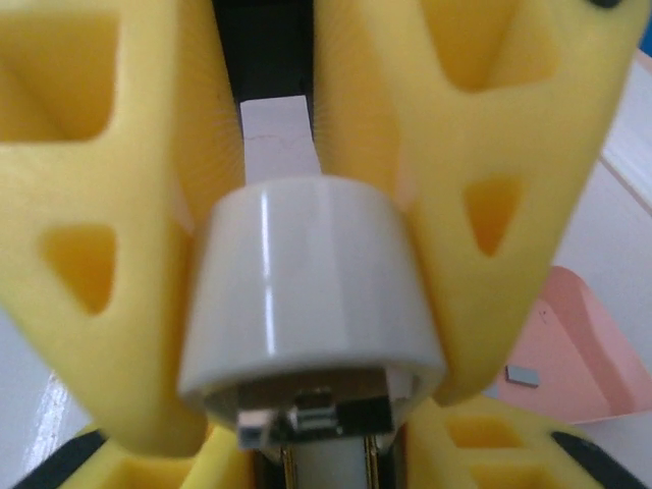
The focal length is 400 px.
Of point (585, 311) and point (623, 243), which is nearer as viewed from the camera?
point (585, 311)

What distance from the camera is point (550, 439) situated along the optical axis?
61 mm

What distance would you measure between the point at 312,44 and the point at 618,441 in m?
0.373

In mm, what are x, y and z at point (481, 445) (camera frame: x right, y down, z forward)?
(28, 36, 70)

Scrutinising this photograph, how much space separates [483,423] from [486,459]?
13 millimetres

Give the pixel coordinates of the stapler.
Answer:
[305,284]

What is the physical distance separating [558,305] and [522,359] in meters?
0.071

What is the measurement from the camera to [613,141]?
1.864 ft

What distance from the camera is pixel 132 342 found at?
0.092ft

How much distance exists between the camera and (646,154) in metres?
0.523

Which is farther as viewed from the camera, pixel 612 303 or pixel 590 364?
pixel 612 303

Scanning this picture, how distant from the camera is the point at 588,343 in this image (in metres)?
0.343

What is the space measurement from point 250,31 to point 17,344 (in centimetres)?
31.5

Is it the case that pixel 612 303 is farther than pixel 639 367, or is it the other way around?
pixel 612 303

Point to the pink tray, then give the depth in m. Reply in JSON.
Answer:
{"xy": [580, 346], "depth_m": 0.352}

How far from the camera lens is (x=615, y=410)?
319 millimetres

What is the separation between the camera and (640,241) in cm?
46.8

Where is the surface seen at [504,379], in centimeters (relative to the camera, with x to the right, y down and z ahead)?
(14.8, 11.1, 32.6)

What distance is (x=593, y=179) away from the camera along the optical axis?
541mm
